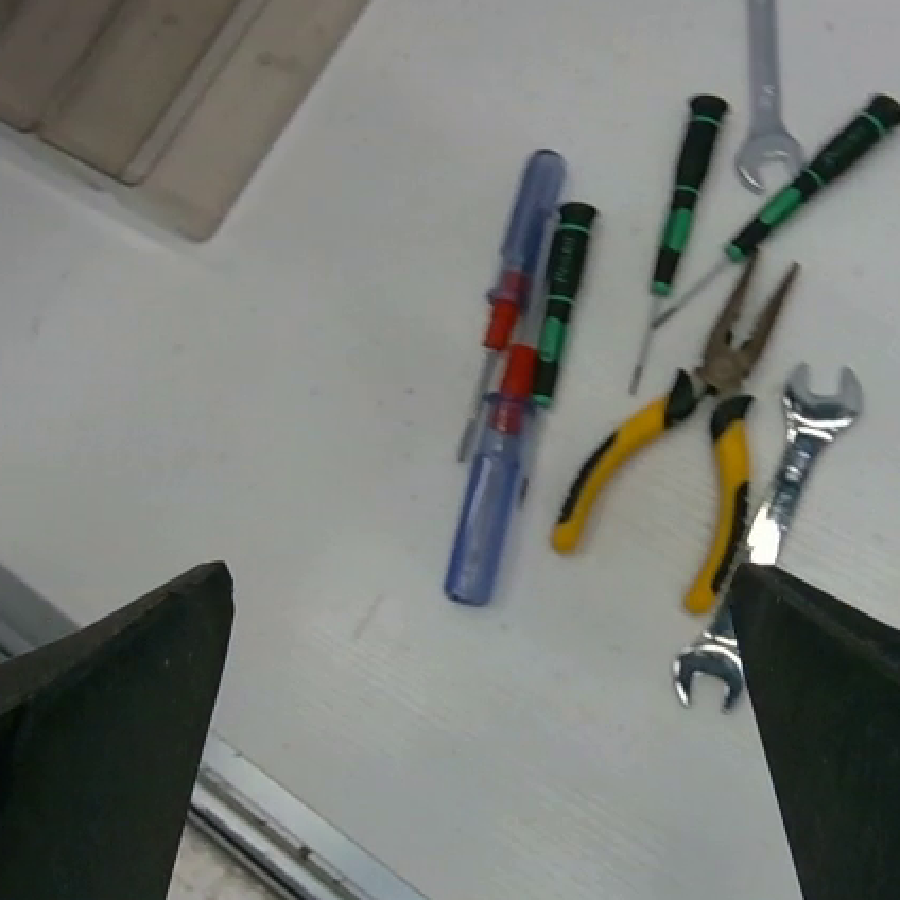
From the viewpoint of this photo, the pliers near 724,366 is 0.364 meters away.
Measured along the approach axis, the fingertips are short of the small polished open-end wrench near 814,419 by 0.168 meters.
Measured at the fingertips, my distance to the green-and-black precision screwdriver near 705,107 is 0.328 meters.
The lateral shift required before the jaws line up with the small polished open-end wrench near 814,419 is 0.144 meters to the right.
